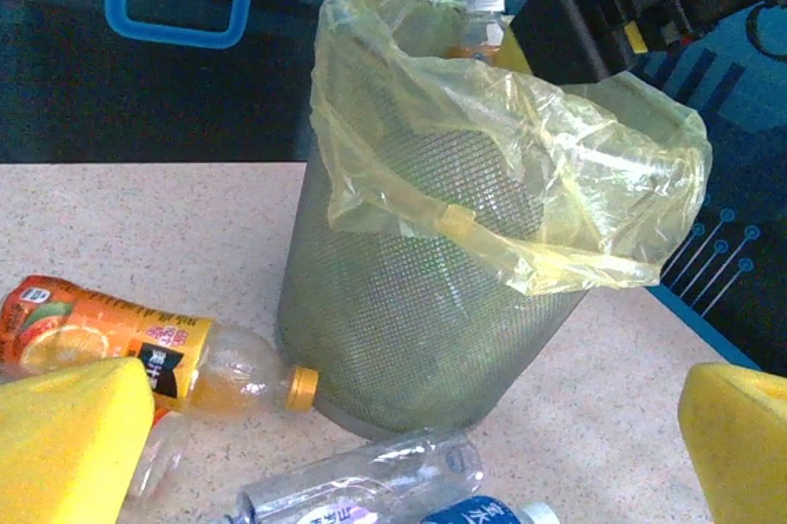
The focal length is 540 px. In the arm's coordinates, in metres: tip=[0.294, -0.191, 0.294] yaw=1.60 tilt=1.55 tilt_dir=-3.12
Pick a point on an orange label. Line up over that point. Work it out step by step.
Orange label: pixel (54, 324)
Spot straight below the gripper: below the image
Error right in the image ≈ -0.158 m
Error up in the image ≈ 0.184 m
Image right, in the arm's axes = (cos(yaw), sin(yaw)) = (cos(1.60), sin(1.60)) = (-0.029, 1.000)
Image up, in the arm's axes = (-sin(yaw), cos(yaw)) = (-1.000, -0.029)
Move = error right × image right + error up × image up = -0.158 × (-0.029, 1.000) + 0.184 × (-1.000, -0.029) = (-0.179, -0.163) m
New position = tip + move = (0.294, -0.191) + (-0.179, -0.163) = (0.115, -0.354) m
Length of the move = √((-0.179)² + (-0.163)²) = 0.242 m
Lined up to begin with (within 0.02 m)? 0.242 ≥ 0.02, so no
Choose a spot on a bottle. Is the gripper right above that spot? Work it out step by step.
Bottle: pixel (215, 368)
Spot straight below the gripper: below the image
Error right in the image ≈ -0.058 m
Error up in the image ≈ 0.189 m
Image right, in the arm's axes = (cos(yaw), sin(yaw)) = (cos(1.60), sin(1.60)) = (-0.029, 1.000)
Image up, in the arm's axes = (-sin(yaw), cos(yaw)) = (-1.000, -0.029)
Move = error right × image right + error up × image up = -0.058 × (-0.029, 1.000) + 0.189 × (-1.000, -0.029) = (-0.187, -0.063) m
New position = tip + move = (0.294, -0.191) + (-0.187, -0.063) = (0.107, -0.254) m
Length of the move = √((-0.187)² + (-0.063)²) = 0.197 m
Lined up (within 0.02 m)? 0.197 ≥ 0.02, so no
